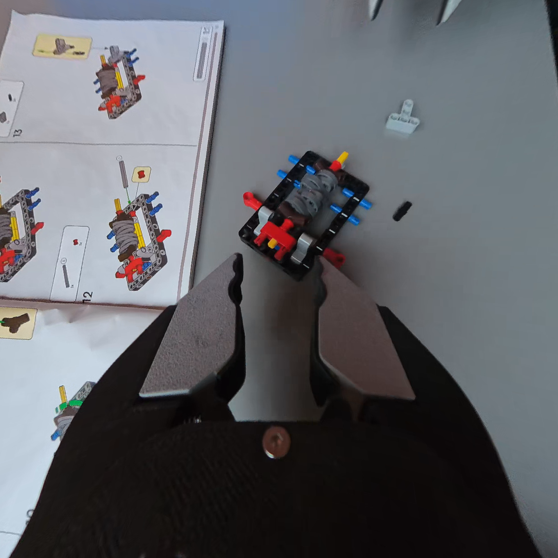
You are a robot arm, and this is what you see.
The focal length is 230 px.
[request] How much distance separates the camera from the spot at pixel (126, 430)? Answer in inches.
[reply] 2.2in
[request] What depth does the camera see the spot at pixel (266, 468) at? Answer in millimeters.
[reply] 46mm
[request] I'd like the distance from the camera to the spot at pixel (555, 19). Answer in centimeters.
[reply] 23.5cm
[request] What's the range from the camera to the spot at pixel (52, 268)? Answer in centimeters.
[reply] 16.8cm
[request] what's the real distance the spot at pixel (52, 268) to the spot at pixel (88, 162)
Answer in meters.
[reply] 0.088m
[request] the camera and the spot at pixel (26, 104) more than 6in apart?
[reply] yep
